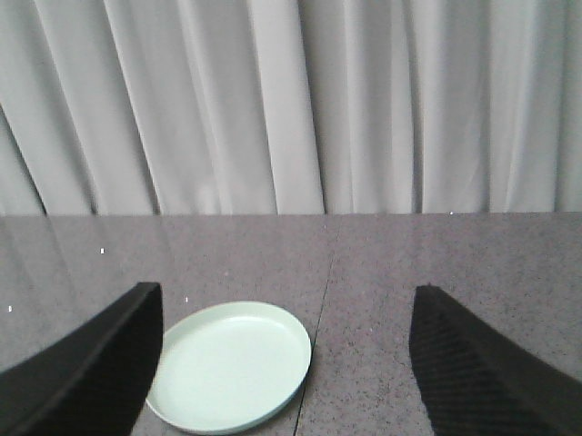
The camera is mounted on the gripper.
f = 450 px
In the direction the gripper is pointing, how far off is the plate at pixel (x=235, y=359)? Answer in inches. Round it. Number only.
13
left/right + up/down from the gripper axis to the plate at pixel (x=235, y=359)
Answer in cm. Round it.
left by 6, down by 28
